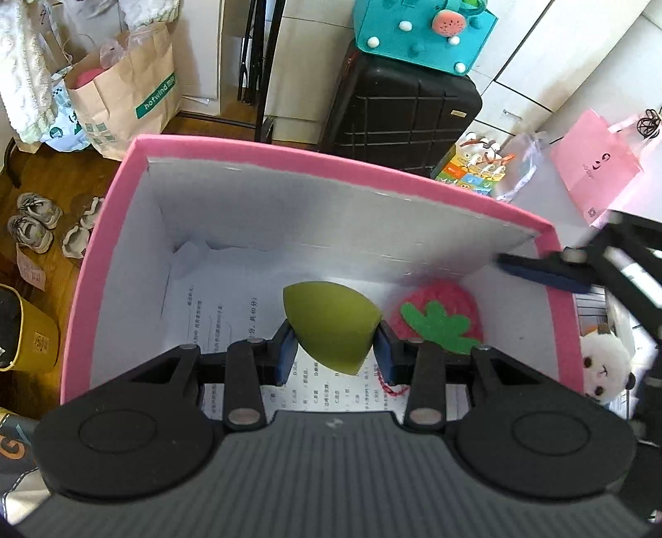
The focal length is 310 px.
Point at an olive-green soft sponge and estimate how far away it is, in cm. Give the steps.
Location: (331, 325)
Endpoints: (283, 299), (372, 344)
Size in pixels = sqrt((372 - 283)^2 + (344 - 299)^2) = 100 px
Actual size ≈ 4.6 cm
Distance = focal length * actual size / size in pixels = 310 * 4.6 / 100 = 14.3 cm
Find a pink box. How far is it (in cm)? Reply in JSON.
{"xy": [314, 159], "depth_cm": 11.1}
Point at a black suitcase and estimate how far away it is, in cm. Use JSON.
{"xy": [406, 108], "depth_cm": 67.5}
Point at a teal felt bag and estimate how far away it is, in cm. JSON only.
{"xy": [421, 29], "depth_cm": 51.4}
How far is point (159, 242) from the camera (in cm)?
13.3
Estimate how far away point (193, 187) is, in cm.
11.9
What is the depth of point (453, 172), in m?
1.083
